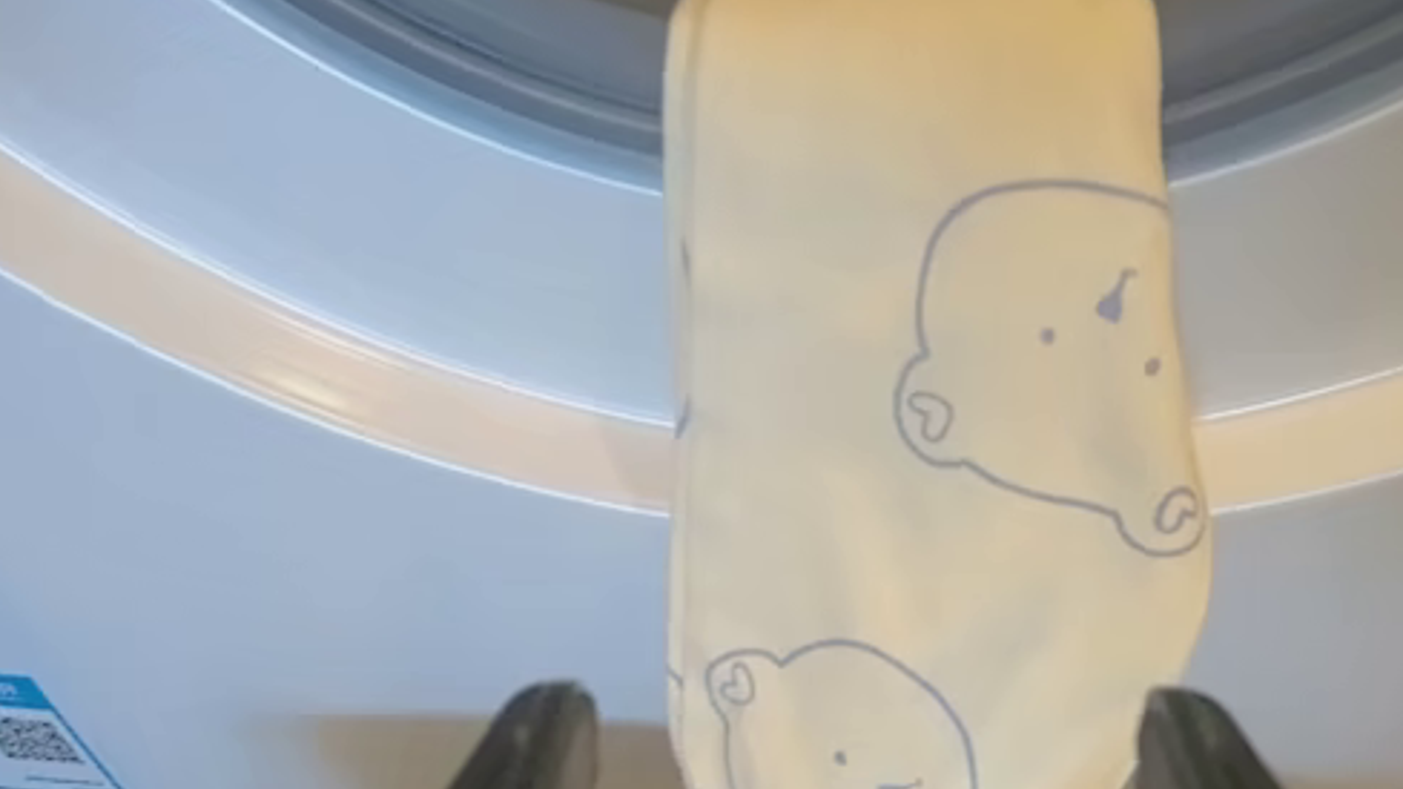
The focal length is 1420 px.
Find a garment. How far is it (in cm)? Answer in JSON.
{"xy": [939, 563], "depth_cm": 26.6}
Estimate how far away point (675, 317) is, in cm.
26.6
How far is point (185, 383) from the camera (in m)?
0.289
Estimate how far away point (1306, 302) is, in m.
0.272
